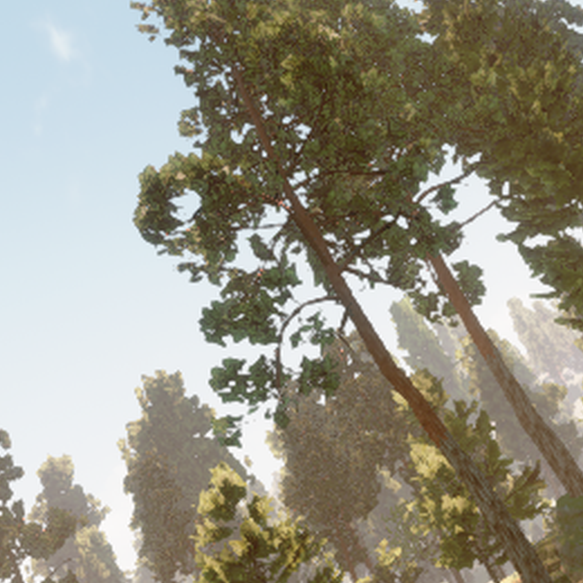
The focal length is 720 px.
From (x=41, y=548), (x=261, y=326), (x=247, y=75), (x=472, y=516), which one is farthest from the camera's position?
(x=41, y=548)

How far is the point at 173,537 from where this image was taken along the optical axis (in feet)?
263

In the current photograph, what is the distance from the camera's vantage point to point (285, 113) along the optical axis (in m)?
43.2

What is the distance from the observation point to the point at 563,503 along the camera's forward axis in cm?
4754

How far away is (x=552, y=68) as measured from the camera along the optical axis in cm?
5042

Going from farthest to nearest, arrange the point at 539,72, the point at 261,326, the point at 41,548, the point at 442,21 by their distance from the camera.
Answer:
1. the point at 41,548
2. the point at 442,21
3. the point at 539,72
4. the point at 261,326

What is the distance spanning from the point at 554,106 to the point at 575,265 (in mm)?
12594

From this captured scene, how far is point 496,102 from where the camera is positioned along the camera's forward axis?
5155cm

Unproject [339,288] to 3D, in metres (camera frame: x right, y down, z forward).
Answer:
(2.75, -0.34, 38.94)

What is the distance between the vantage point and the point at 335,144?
4419cm

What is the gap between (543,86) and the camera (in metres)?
51.2

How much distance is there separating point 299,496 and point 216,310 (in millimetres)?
40072

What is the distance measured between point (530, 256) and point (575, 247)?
3.61m

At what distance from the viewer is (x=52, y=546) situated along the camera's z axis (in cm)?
7579

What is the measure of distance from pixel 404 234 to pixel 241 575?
21.5 meters

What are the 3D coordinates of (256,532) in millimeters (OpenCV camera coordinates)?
(-1628, 13066, 41665)

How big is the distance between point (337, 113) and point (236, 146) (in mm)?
6495

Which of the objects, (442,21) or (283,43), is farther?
(442,21)

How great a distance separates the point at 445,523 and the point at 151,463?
3989 centimetres

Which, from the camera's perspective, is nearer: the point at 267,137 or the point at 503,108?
the point at 267,137

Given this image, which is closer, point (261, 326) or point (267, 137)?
point (261, 326)

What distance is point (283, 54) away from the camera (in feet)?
146

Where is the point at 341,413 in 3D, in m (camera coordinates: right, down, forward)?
(5.87, 12.92, 79.54)
